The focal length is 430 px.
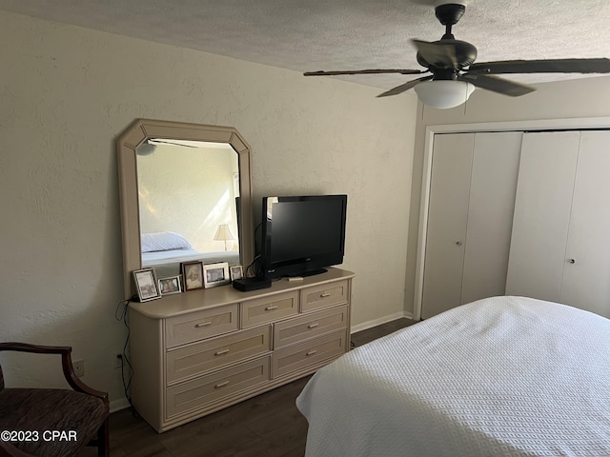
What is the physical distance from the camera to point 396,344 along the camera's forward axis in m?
2.21

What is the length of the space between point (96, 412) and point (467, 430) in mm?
1653

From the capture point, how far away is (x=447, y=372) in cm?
192

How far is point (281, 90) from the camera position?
336 cm

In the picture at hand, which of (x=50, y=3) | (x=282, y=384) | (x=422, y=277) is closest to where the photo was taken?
(x=50, y=3)

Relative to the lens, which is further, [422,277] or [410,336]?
[422,277]

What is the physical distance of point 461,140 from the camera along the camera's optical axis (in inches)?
164

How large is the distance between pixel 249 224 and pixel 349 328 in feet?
4.08

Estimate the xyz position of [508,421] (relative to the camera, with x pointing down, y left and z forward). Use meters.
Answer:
(0.72, -0.76, 1.58)

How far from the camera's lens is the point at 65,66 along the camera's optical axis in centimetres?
239

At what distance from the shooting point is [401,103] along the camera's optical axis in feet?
14.2

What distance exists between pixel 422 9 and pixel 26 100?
2.10 m

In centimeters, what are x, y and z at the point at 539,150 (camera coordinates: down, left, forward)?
(-67, -204, 370)

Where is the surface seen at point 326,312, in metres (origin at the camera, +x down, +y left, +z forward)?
(0.67, -0.17, 3.38)

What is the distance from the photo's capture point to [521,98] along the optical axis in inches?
148

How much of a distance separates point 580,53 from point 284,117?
2049 mm

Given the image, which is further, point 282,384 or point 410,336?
point 282,384

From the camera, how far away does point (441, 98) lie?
73.9 inches

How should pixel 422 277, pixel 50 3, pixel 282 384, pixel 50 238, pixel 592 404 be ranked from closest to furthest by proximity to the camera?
pixel 592 404 < pixel 50 3 < pixel 50 238 < pixel 282 384 < pixel 422 277

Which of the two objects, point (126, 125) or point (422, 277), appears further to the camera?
point (422, 277)

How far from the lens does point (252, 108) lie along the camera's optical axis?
321 centimetres

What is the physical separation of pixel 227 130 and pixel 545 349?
94.2 inches

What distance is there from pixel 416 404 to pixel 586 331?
4.52ft
